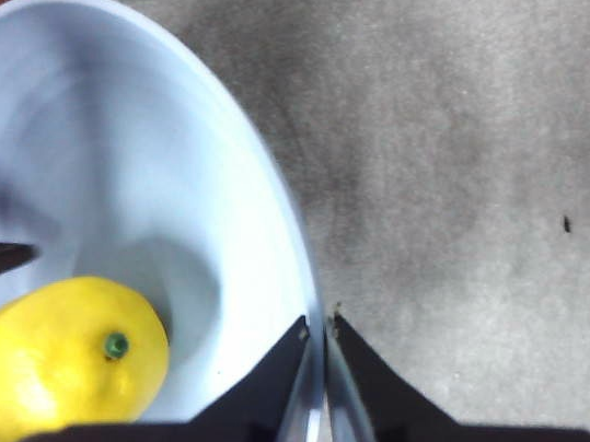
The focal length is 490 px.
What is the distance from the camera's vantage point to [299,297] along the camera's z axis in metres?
0.148

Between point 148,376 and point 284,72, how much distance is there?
0.138 metres

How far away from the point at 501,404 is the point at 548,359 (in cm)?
2.4

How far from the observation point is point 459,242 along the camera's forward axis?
0.599 ft

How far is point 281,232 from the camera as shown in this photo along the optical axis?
5.89 inches

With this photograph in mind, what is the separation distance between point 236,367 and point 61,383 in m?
0.054

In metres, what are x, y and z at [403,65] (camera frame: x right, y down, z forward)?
(0.043, -0.061, 0.194)

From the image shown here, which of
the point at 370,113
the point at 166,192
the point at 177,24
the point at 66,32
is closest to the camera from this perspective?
the point at 66,32

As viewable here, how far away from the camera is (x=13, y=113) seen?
0.186m

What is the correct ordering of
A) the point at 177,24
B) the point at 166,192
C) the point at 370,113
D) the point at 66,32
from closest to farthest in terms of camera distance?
the point at 66,32, the point at 166,192, the point at 370,113, the point at 177,24

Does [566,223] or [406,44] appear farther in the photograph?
[406,44]

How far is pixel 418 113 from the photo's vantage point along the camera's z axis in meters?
0.190

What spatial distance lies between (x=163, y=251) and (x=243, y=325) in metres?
0.044

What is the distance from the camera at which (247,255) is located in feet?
0.534

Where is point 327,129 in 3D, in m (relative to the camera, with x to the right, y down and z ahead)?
(0.014, -0.039, 0.211)

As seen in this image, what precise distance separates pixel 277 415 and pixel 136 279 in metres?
0.128

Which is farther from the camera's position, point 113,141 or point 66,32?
point 113,141

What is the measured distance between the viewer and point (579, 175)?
162 mm

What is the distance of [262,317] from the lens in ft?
0.530

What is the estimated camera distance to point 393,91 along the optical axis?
0.196 meters

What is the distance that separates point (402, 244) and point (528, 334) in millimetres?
56

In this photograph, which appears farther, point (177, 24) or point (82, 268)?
point (177, 24)

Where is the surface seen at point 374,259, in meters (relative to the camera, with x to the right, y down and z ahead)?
(0.033, 0.016, 0.200)
